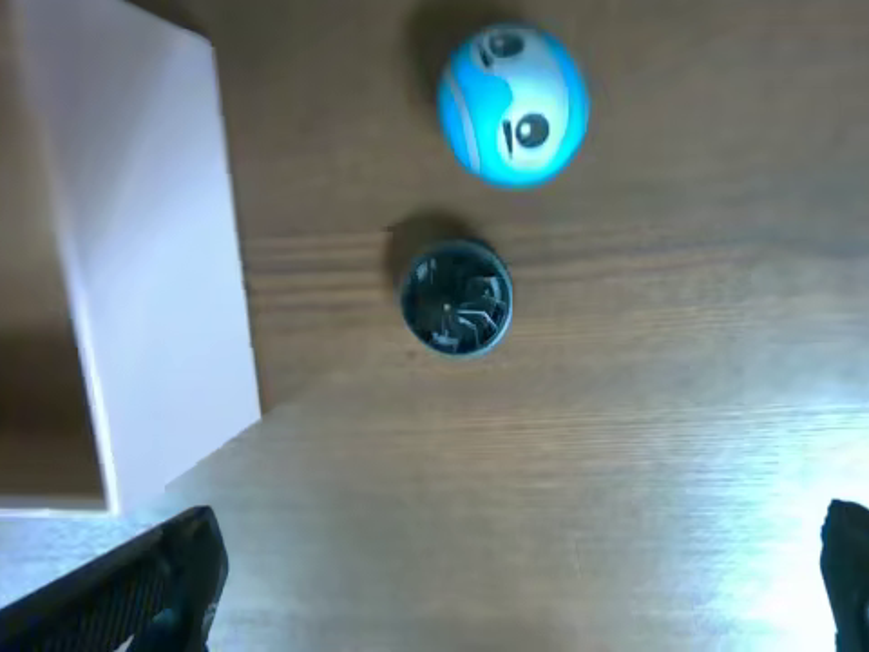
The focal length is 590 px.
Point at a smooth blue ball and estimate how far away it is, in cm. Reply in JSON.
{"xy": [509, 96], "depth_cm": 20.9}
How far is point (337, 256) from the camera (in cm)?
29.0
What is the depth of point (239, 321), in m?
0.296
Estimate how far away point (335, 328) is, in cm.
29.8
